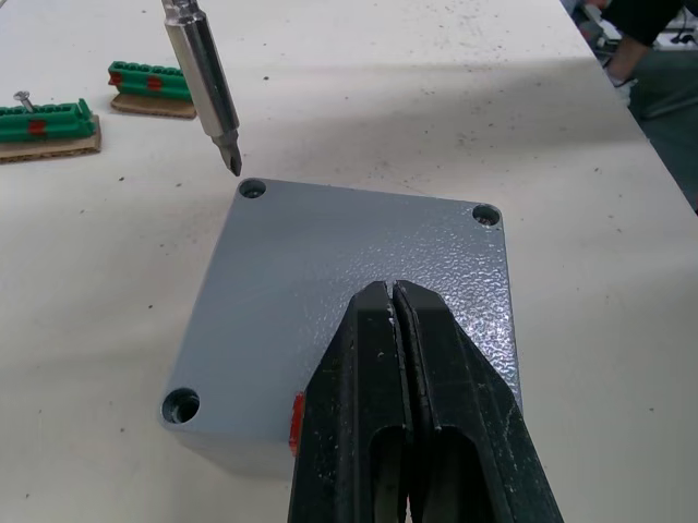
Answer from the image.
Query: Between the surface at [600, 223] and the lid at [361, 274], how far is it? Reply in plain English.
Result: Roughly 13.8 centimeters in a straight line.
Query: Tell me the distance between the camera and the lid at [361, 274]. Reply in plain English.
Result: Somewhere near 10.8 centimeters.
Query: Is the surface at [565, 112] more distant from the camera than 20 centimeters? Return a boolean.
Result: True
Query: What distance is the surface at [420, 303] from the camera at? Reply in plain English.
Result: Its depth is about 8.6 centimeters.
